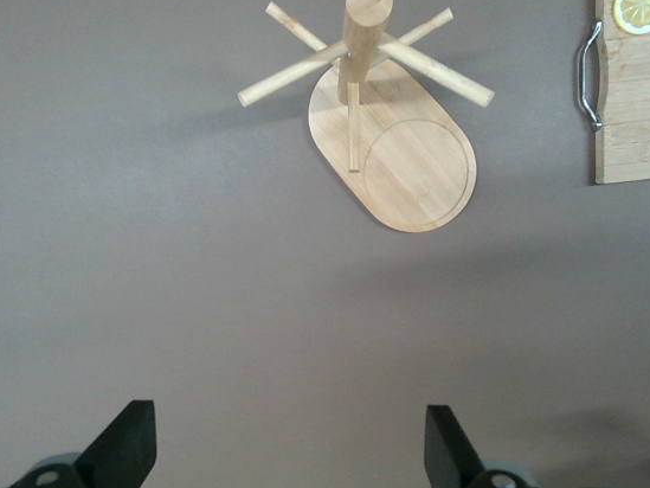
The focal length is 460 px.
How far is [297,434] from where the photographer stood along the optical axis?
1.933ft

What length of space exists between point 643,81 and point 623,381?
1.187 ft

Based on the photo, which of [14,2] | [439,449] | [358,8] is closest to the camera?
[439,449]

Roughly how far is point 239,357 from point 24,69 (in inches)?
16.51

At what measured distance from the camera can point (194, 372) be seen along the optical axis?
1.892 feet

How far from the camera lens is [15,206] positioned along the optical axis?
0.55 m

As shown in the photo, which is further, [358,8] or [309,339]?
[309,339]

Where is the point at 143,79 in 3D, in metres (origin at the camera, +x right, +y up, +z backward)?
(-0.207, 0.187, -0.524)

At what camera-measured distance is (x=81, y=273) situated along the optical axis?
0.56 meters

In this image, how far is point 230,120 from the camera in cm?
53.1

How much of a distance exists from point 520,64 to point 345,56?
0.30 m

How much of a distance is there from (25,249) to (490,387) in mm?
604

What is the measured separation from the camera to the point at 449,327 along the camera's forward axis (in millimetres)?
568

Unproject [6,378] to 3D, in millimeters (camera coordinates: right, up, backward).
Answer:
(-411, -174, -578)

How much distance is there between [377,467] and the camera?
596 mm

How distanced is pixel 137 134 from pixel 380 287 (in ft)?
1.11

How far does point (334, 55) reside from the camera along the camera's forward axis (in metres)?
0.30

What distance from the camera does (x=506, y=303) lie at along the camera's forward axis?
0.56 meters

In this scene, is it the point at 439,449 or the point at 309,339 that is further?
the point at 309,339

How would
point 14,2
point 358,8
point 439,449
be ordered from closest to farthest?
point 439,449 < point 358,8 < point 14,2

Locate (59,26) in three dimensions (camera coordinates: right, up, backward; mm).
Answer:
(-298, 244, -515)

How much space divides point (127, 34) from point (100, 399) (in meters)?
0.45

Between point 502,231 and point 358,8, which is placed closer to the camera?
point 358,8
